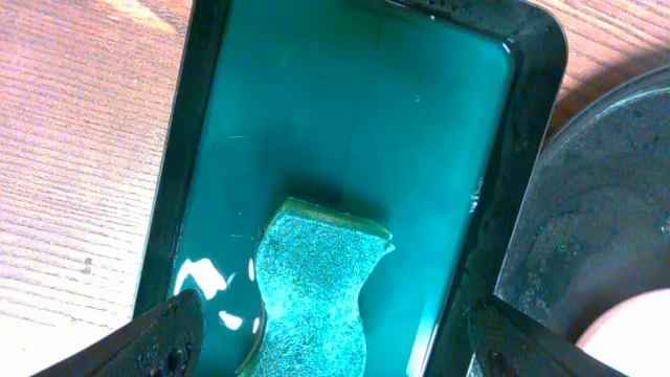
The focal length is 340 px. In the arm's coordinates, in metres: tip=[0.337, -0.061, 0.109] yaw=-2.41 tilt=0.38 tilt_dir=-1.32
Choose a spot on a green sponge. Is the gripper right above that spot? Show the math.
Green sponge: at (325, 246)
Where the gripper would land: (304, 230)
Gap right in the picture ≈ 0.011 m
Gap up in the picture ≈ -0.010 m
Picture right, in the arm's axes = (cos(yaw), sin(yaw)) = (cos(-2.41), sin(-2.41)) = (-0.744, -0.668)
Picture up, in the arm's axes = (-sin(yaw), cos(yaw)) = (0.668, -0.744)
Move = gap right · picture right + gap up · picture up = 0.011 · (-0.744, -0.668) + (-0.010) · (0.668, -0.744) = (-0.015, 0.000) m
Goal = tip + move = (0.337, -0.061) + (-0.015, 0.000) = (0.322, -0.061) m
Length of the move = √((-0.015)² + 0.000²) = 0.015 m
Lined up (within 0.02 m)? 0.015 < 0.02, so yes
